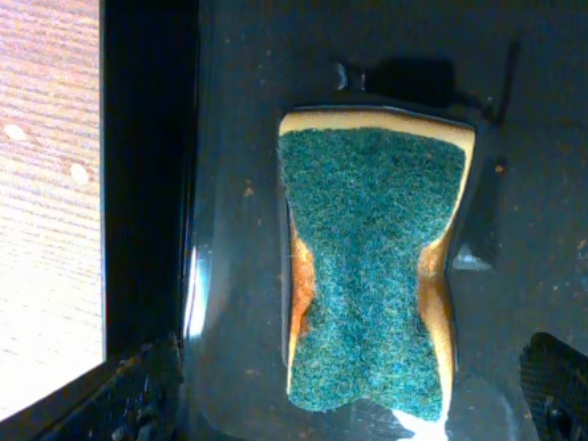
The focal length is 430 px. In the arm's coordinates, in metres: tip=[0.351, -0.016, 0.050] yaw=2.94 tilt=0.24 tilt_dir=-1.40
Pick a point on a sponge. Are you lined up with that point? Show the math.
Sponge: pixel (372, 162)
Spot straight below the gripper: (355, 303)
Offset right in the image ≈ 0.004 m
Offset up in the image ≈ 0.040 m
Image right, in the arm's axes = (cos(yaw), sin(yaw)) = (cos(2.94), sin(2.94)) = (-0.980, 0.200)
Image up, in the arm's axes = (-sin(yaw), cos(yaw)) = (-0.200, -0.980)
Move = offset right × image right + offset up × image up = 0.004 × (-0.980, 0.200) + 0.040 × (-0.200, -0.980) = (-0.012, -0.038) m
New position = tip + move = (0.351, -0.016) + (-0.012, -0.038) = (0.339, -0.054) m
Length of the move = √((-0.012)² + (-0.038)²) = 0.040 m
Lined up (within 0.02 m)? 0.040 ≥ 0.02, so no
